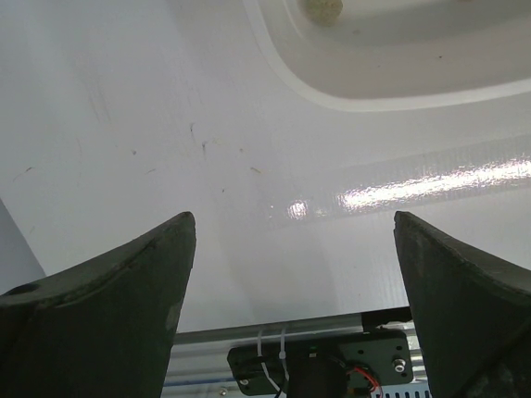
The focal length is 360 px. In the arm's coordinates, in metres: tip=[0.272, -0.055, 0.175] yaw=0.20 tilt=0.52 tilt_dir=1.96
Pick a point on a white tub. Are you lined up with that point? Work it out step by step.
White tub: pixel (464, 28)
Going straight down, the gripper lands at: (316, 128)
Offset right in the picture ~ 0.105 m
Offset up in the picture ~ 0.077 m
Picture right, in the arm's axes = (cos(yaw), sin(yaw)) = (cos(0.20), sin(0.20)) = (0.980, 0.199)
Picture up, in the arm's axes = (-sin(yaw), cos(yaw)) = (-0.199, 0.980)
Move = offset right * picture right + offset up * picture up = 0.105 * (0.980, 0.199) + 0.077 * (-0.199, 0.980) = (0.088, 0.096) m
Goal = tip + move = (0.272, -0.055) + (0.088, 0.096) = (0.360, 0.041) m
Length of the move = sqrt(0.088**2 + 0.096**2) = 0.130 m
Lined up (within 0.02 m)? 0.130 >= 0.02, so no
